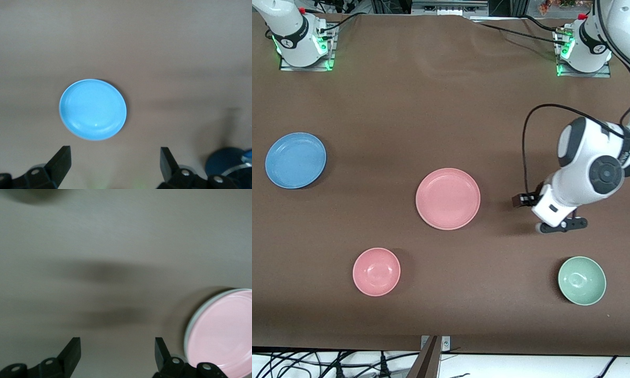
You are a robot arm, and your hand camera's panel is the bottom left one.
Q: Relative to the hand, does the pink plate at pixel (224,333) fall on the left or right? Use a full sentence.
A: The pink plate at pixel (224,333) is positioned to the gripper's right.
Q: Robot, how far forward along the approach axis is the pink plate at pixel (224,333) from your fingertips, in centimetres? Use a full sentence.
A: Along the gripper's pointing direction, the pink plate at pixel (224,333) lies ahead of the fingertips by 14.2 centimetres.
